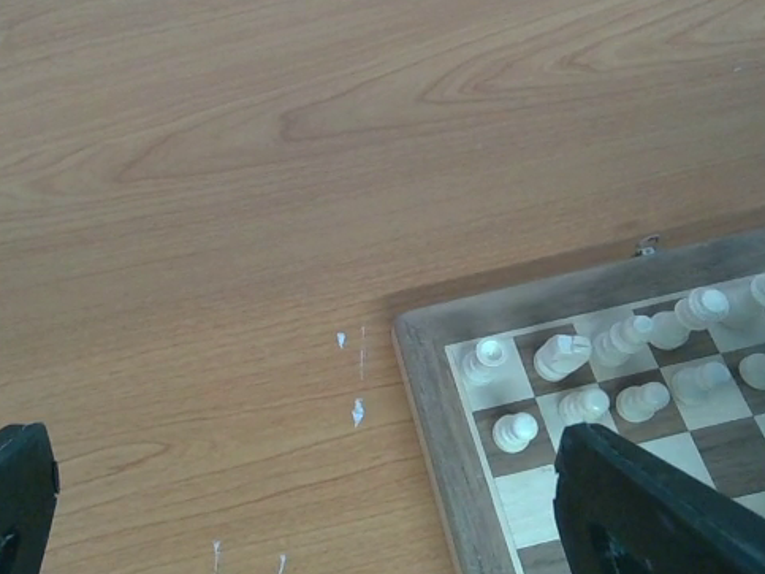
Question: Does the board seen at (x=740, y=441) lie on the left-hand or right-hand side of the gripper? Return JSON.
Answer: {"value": "right"}

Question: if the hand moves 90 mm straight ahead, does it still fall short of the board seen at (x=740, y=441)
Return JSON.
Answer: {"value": true}

